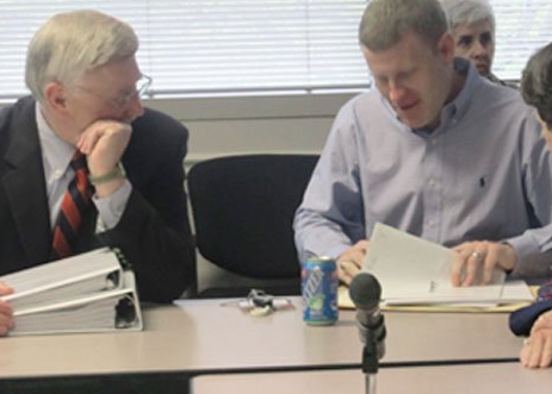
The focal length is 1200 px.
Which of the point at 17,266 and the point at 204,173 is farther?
the point at 204,173

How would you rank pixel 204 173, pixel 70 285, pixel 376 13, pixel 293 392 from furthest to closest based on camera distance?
1. pixel 204 173
2. pixel 376 13
3. pixel 70 285
4. pixel 293 392

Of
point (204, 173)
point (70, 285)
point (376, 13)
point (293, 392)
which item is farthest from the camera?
point (204, 173)

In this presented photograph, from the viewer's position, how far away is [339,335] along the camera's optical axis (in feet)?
7.92

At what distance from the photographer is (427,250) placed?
2715 millimetres

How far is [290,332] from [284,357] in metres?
0.23

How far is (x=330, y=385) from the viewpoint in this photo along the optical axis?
6.65 feet

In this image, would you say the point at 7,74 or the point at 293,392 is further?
the point at 7,74

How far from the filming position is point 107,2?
15.4 ft

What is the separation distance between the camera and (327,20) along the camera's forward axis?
476cm

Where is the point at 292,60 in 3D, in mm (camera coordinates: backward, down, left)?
(-4783, -549, -67)

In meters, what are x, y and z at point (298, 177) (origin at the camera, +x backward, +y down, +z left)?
(-4.21, -0.07, -0.08)

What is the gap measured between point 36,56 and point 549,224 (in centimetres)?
134

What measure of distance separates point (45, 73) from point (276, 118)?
1.98 metres

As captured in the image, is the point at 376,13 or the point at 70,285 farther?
the point at 376,13

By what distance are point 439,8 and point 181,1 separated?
1.84 m

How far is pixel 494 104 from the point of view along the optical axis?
3144 millimetres

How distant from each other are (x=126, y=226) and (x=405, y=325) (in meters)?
0.69

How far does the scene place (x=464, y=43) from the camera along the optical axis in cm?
440

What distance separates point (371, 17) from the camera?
3.03 m

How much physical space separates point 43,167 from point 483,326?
1110 millimetres

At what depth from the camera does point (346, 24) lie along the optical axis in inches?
188

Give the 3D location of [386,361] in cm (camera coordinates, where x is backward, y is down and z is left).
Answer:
(-219, 30, -20)
